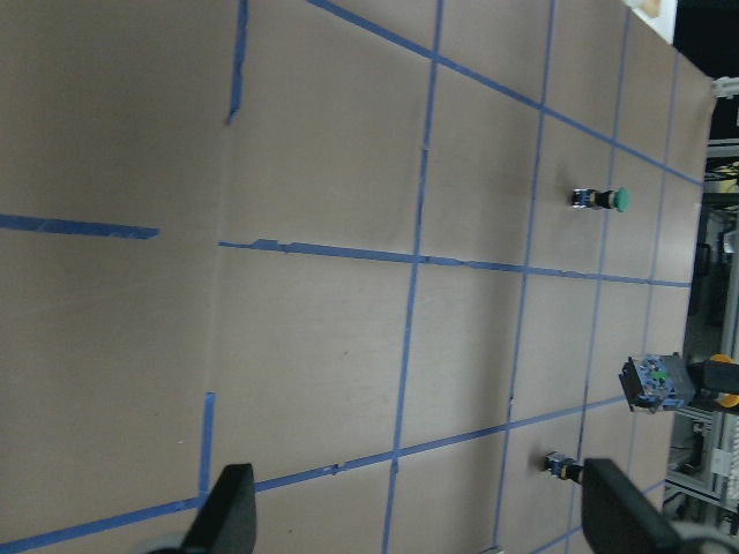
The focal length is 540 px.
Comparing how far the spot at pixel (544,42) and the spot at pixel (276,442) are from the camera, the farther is the spot at pixel (544,42).
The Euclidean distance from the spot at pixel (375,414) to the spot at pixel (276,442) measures 13.4 cm.
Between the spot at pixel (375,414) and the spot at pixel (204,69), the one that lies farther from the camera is the spot at pixel (375,414).
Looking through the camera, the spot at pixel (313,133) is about 52.5 cm away.
